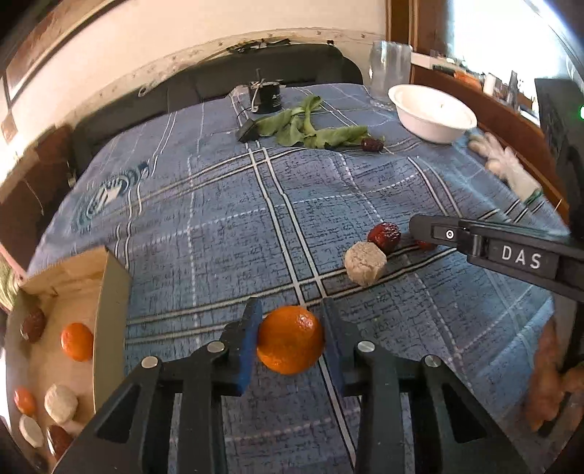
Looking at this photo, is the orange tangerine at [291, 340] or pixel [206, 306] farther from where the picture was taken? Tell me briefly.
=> Pixel [206, 306] is the farther one.
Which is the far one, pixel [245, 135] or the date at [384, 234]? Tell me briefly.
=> Pixel [245, 135] lies farther out.
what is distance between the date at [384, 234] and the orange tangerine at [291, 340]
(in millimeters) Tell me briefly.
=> That's roughly 96 millimeters.
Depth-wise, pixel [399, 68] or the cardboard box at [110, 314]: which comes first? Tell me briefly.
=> It looks like the cardboard box at [110, 314] is nearer.
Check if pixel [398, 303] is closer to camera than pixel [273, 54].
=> yes
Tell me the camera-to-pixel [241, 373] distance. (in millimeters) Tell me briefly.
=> That's 68 millimeters.
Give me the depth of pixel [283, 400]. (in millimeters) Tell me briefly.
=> Estimated at 101 millimeters.
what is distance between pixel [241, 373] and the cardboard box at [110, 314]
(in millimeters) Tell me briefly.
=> I get 114 millimeters.
